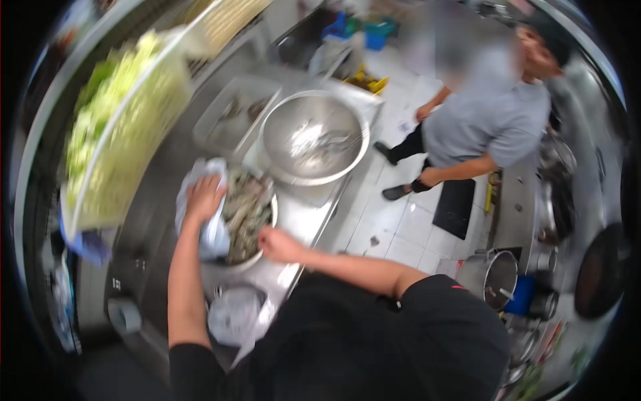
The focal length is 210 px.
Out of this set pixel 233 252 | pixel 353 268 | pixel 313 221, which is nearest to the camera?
pixel 353 268

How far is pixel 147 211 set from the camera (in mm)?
615

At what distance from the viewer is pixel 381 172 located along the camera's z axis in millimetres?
1612

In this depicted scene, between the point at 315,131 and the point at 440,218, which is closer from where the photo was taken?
the point at 315,131

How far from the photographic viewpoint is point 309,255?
44.1 centimetres

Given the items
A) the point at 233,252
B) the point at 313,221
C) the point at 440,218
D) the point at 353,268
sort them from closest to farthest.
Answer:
the point at 353,268 < the point at 233,252 < the point at 313,221 < the point at 440,218

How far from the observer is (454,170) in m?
0.726

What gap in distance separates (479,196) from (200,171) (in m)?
2.125

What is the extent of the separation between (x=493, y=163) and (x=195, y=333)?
3.077ft

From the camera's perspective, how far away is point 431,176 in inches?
33.09

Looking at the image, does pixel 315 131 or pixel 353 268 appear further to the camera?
pixel 315 131

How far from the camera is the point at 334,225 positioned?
144.7 cm

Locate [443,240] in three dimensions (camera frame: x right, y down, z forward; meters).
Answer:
(1.013, 0.398, 1.494)

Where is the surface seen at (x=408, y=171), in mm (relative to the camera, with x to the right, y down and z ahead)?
(715, -184, 1617)

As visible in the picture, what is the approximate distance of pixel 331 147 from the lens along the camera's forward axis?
700 millimetres

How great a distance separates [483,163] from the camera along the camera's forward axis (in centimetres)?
57.7

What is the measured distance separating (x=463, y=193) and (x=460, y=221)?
0.255 m

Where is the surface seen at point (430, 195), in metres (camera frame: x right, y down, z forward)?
(0.902, 0.017, 1.580)

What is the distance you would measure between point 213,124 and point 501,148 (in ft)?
3.588

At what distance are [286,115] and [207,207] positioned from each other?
0.389 m

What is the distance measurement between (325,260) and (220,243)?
0.283 metres

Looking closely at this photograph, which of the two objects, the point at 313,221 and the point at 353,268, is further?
the point at 313,221

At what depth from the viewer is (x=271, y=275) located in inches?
23.84
